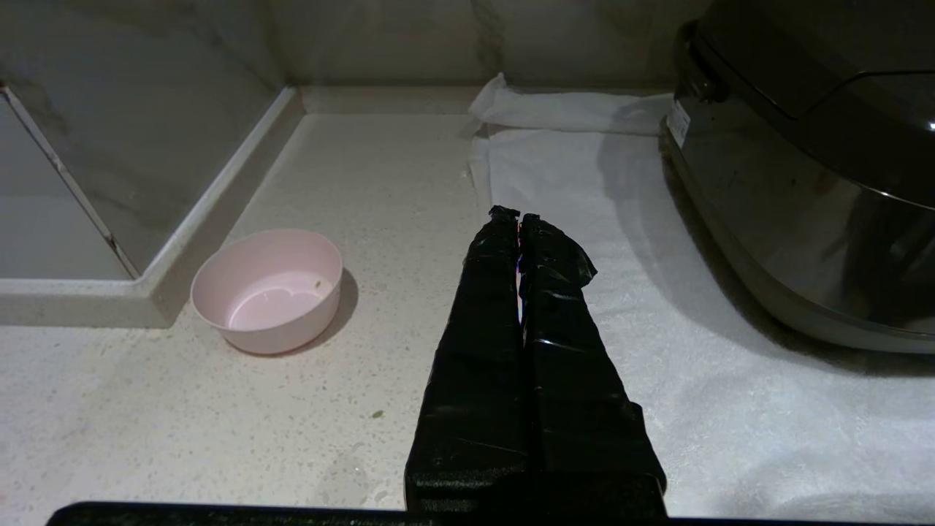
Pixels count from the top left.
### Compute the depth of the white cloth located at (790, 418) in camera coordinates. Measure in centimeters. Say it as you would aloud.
Thirty-three centimetres.

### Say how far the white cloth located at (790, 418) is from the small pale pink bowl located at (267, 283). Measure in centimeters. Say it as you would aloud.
Forty-three centimetres.

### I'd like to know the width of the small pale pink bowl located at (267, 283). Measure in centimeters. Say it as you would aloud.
Eleven centimetres.

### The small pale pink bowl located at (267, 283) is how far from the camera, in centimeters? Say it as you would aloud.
Forty-three centimetres.

